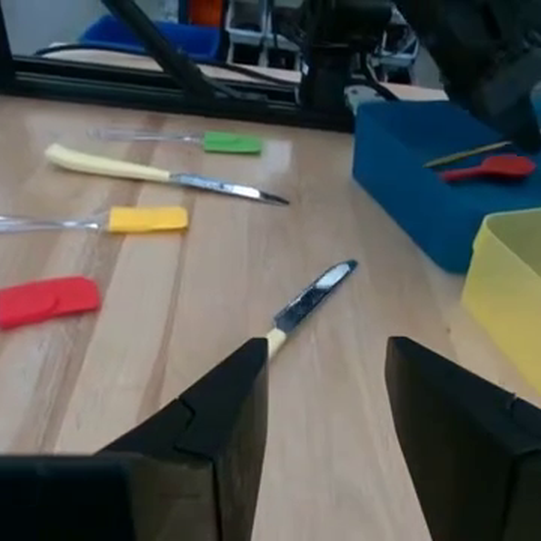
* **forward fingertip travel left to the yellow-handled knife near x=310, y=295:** 22.2 cm
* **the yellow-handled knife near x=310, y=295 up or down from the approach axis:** down
